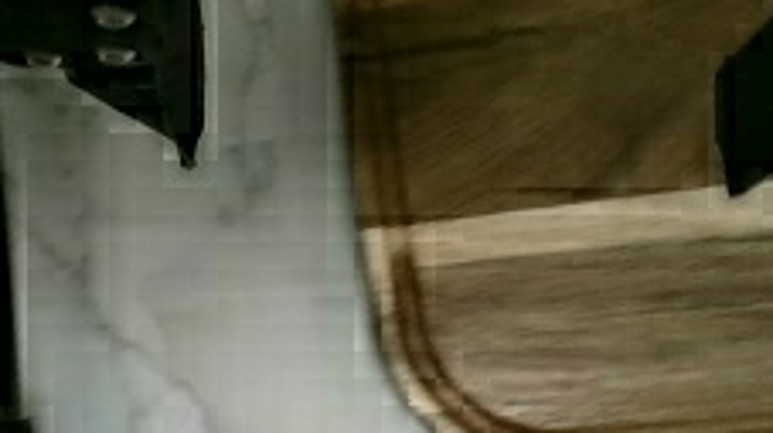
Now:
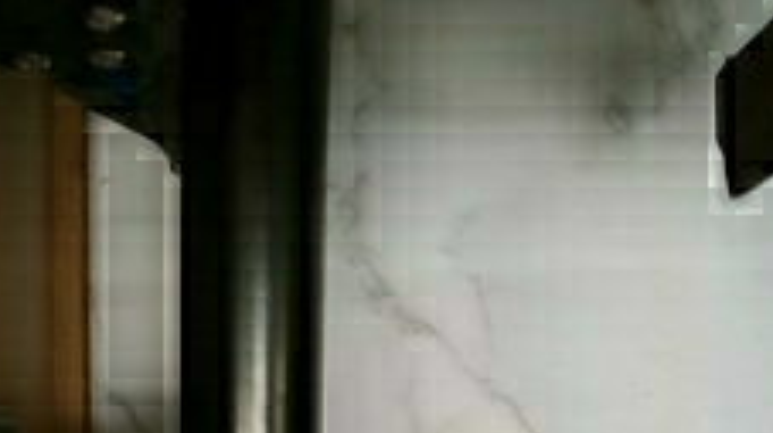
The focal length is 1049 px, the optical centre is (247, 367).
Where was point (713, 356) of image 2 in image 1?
[298, 347]
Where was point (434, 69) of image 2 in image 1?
[122, 192]
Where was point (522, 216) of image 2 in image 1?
[181, 273]
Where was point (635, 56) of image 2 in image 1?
[235, 177]
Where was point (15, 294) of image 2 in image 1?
out of view
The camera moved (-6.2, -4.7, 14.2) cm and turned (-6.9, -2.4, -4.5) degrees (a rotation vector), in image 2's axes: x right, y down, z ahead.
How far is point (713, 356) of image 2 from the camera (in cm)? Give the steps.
Match in image 1: (298, 347)
Lens distortion: small
Without the rotation = (298, 347) rotated by (6.9, 2.4, 4.5) degrees = (349, 225)
Shift in x = 349 − 713 = -364 px
Pixels from centre = 349 − 247 = 102 px
Depth = (focal length × move right − pixels from centre × move ahead) ÷ shift = (1049 × (-6.2) − 102 × 14.2) ÷ (-364) = (-6503.8 − 1448.4) ÷ (-364) = -7952.2 ÷ (-364) = 21.8 cm
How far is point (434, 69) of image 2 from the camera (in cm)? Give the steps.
Match in image 1: (122, 192)
Lens distortion: small
Without the rotation = (122, 192) rotated by (6.9, 2.4, 4.5) degrees = (183, 52)
Shift in x = 183 − 434 = -251 px
Pixels from centre = 183 − 247 = -64 px
Depth = (focal length × move right − pixels from centre × move ahead) ÷ shift = (1049 × (-6.2) − (-64) × 14.2) ÷ (-251) = (-6503.8 − (-908.8)) ÷ (-251) = -5595 ÷ (-251) = 22.3 cm
